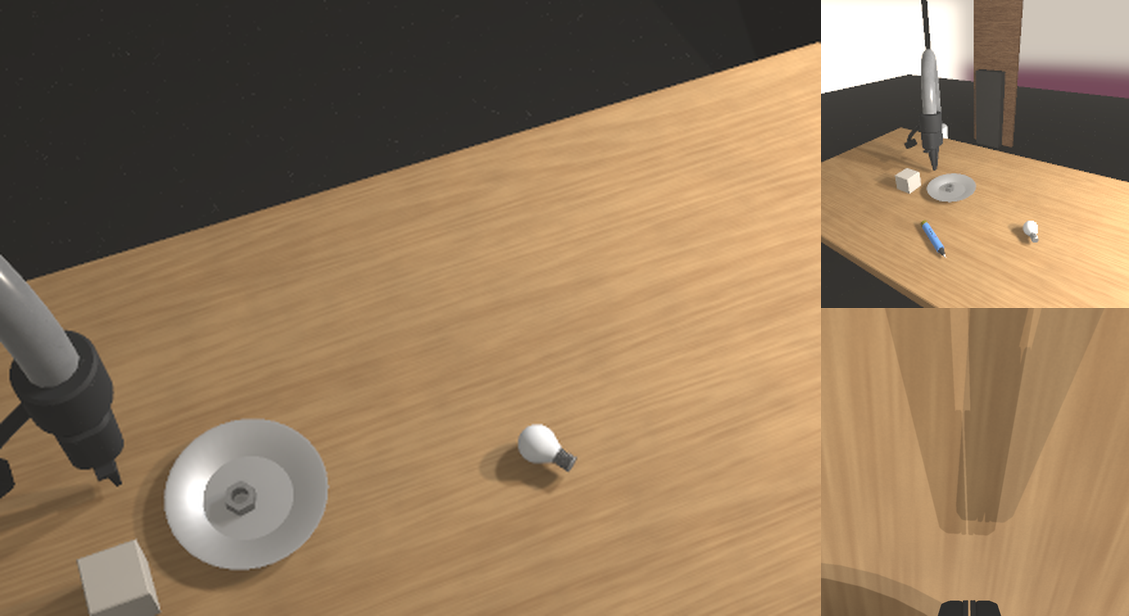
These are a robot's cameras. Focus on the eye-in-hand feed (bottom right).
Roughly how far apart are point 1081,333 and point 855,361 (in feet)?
0.181

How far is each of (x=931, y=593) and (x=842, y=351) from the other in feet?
0.289

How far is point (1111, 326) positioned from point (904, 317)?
48 mm

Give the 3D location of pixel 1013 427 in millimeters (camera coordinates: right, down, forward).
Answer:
(11, -9, 86)

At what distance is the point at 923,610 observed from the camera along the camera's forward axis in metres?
0.121

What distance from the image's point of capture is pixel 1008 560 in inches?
4.28

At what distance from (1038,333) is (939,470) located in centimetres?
4.5

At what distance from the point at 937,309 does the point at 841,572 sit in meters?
0.095

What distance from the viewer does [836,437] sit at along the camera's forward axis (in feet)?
0.287

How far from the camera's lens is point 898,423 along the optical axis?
86 mm

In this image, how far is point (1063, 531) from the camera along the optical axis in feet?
0.336

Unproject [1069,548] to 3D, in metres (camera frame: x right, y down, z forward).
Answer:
(0.031, 0.029, 0.106)

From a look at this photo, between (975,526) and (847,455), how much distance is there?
4.5 cm

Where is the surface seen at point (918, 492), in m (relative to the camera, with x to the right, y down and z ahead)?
(-0.017, 0.009, 0.096)

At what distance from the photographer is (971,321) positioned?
0.242 ft

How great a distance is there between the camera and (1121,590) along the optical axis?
4.52 inches

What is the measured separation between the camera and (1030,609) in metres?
0.120

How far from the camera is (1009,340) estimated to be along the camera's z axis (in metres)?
0.076
